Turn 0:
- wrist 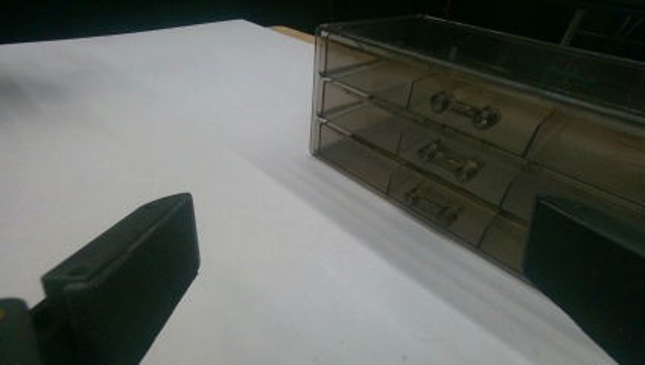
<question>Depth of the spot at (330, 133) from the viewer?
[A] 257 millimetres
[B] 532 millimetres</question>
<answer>A</answer>
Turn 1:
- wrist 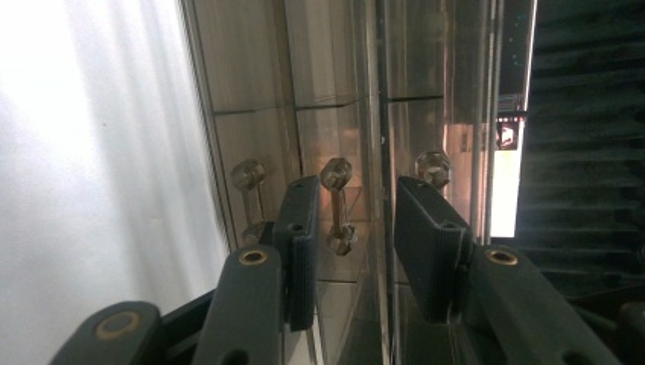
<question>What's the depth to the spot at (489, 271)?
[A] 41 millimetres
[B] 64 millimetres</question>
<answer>B</answer>
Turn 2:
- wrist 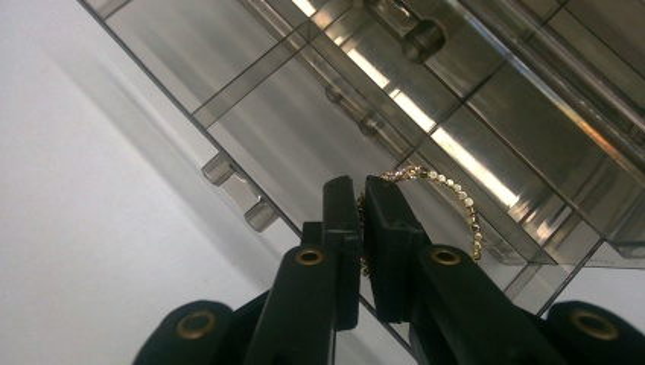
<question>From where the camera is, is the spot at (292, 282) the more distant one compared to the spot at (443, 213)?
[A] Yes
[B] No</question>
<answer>B</answer>
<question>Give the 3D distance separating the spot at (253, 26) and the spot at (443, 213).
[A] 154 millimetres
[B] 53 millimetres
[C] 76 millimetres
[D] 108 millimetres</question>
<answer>A</answer>
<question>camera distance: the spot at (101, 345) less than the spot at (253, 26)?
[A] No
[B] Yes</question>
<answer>B</answer>
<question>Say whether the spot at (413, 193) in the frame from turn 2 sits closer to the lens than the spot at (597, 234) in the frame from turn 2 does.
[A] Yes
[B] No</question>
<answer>B</answer>
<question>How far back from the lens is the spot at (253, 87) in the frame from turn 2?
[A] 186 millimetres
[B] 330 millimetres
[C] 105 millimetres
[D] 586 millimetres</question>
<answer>A</answer>
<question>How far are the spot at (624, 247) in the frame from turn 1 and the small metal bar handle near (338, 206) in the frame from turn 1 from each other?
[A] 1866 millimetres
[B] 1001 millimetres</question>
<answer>A</answer>
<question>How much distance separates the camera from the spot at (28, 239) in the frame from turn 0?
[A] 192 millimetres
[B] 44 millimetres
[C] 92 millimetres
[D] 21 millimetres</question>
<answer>A</answer>
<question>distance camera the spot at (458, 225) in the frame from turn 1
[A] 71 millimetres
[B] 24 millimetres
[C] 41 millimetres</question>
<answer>A</answer>
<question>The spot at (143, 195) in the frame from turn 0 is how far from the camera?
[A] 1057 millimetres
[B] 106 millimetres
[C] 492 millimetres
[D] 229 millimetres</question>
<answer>D</answer>
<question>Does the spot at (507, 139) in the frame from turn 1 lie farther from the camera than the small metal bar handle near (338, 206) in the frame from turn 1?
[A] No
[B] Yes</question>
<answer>B</answer>
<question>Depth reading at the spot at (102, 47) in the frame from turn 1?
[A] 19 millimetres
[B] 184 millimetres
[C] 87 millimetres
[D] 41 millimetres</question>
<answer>C</answer>
